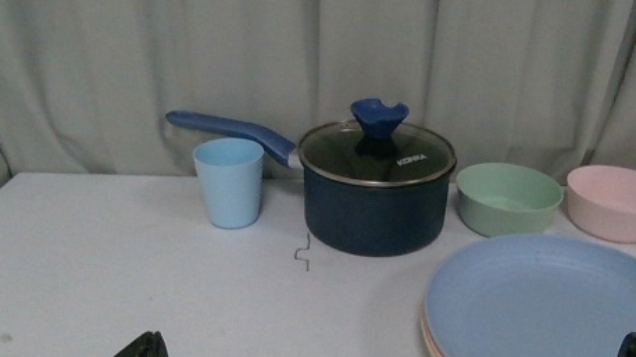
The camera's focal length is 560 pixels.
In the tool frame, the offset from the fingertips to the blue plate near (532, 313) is 17.1 cm right, 24.6 cm down and 30.5 cm forward.
